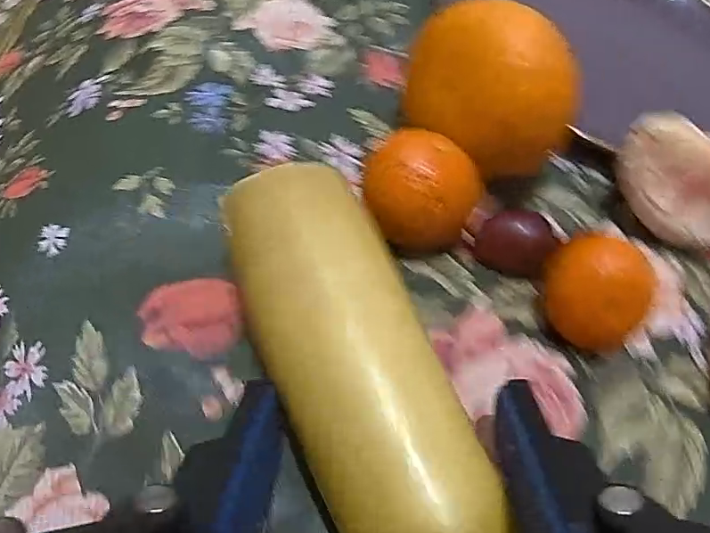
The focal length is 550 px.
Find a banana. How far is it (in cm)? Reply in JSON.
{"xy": [363, 368], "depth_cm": 10.8}
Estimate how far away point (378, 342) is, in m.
0.111
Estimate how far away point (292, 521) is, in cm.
11.3
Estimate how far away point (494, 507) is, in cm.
9.7
